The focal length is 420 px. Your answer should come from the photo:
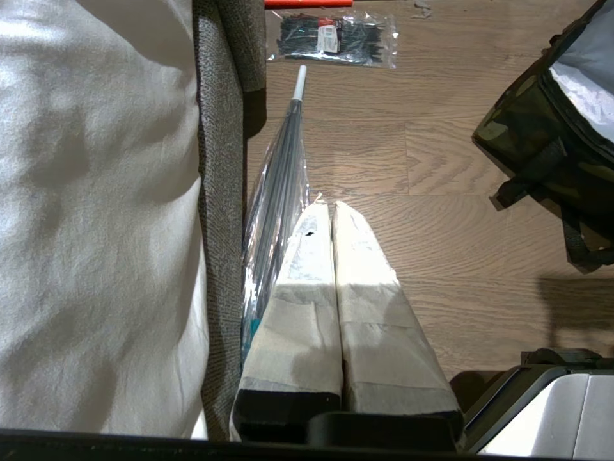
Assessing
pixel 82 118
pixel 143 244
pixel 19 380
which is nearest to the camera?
pixel 19 380

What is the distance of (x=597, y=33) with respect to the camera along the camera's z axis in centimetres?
58.9

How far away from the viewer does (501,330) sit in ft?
1.950

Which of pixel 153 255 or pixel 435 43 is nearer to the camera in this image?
pixel 153 255

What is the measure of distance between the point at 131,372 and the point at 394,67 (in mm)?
609

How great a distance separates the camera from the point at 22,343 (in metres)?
0.136

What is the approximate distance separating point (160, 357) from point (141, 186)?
10.1 centimetres

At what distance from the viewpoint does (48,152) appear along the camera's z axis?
0.500ft

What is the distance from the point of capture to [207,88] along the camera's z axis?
350mm

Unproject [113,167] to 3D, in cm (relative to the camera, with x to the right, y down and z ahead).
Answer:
(-9.4, -3.1, 19.6)

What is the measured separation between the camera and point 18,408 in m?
0.133

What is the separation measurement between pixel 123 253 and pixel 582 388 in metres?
0.451

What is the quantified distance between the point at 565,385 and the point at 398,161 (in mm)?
359

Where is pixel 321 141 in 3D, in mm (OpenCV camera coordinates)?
(21, -136, 639)

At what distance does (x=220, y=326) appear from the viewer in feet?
1.249

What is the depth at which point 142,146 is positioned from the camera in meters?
0.225

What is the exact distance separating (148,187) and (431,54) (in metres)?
0.584

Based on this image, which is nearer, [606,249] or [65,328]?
[65,328]

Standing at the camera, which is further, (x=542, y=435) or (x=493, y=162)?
(x=493, y=162)

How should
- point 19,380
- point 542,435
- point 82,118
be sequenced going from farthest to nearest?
point 542,435 → point 82,118 → point 19,380

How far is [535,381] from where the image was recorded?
16.70 inches

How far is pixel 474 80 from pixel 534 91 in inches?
5.40

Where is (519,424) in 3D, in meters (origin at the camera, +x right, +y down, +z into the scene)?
(0.209, 0.193, 0.413)
